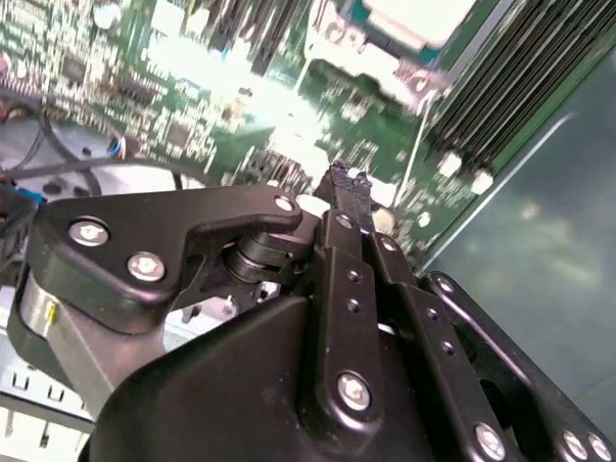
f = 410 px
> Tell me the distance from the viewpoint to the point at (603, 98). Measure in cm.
approx. 17.8cm
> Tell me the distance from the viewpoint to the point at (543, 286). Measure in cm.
approx. 24.3cm
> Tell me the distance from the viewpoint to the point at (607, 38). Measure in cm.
approx. 17.9cm
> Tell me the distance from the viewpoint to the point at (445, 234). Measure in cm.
approx. 24.3cm
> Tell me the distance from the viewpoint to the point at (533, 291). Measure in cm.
approx. 24.6cm
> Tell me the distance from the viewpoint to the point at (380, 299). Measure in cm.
approx. 10.7cm
